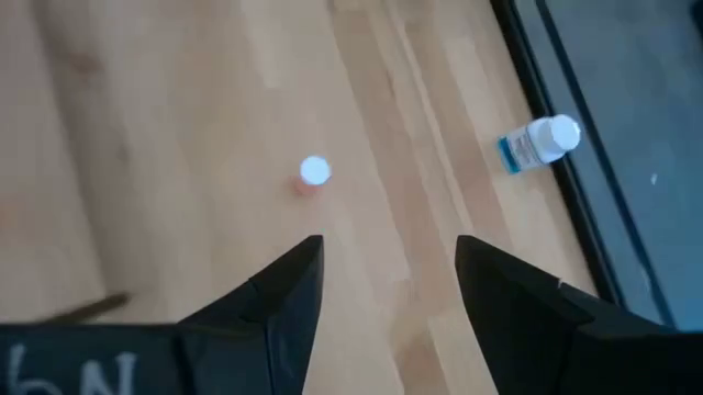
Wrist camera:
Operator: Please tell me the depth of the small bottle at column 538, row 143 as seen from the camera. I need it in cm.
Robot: 39.2 cm
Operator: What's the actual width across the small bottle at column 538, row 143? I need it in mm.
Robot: 50 mm
